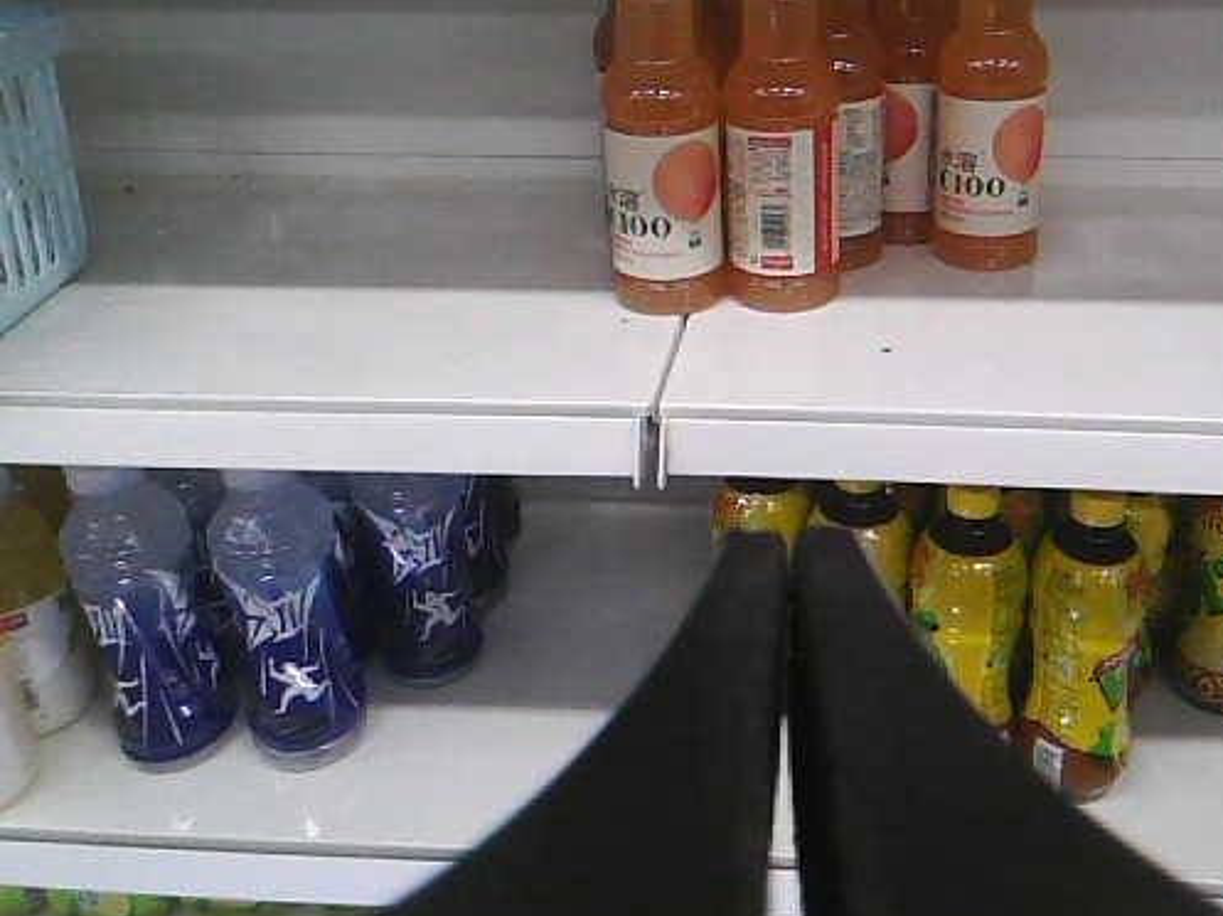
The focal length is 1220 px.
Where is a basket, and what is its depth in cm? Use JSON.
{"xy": [40, 205], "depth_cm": 67.9}
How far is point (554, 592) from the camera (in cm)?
92.3
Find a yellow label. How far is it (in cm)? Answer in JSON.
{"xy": [1086, 604], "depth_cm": 67.7}
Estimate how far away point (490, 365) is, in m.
0.626
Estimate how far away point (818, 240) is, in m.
0.666
